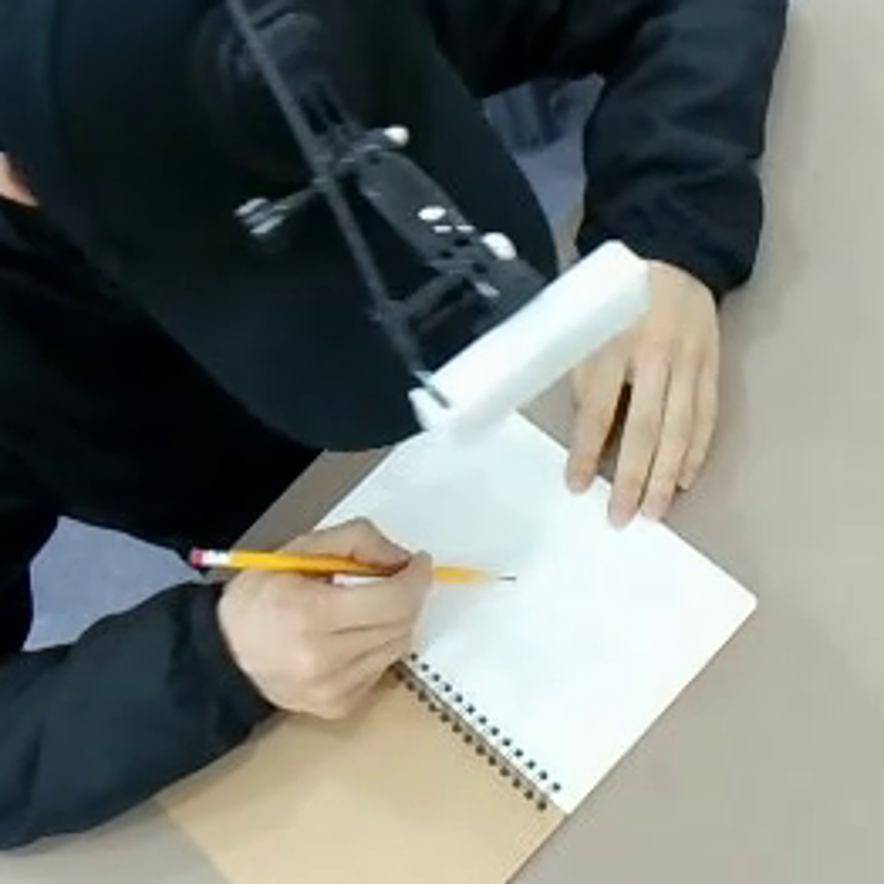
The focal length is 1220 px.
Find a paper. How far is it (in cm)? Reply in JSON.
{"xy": [575, 656], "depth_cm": 59.7}
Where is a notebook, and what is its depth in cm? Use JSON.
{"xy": [372, 828], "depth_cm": 58.2}
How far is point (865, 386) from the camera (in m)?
0.624
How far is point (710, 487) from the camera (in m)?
0.618
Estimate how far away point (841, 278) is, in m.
0.650
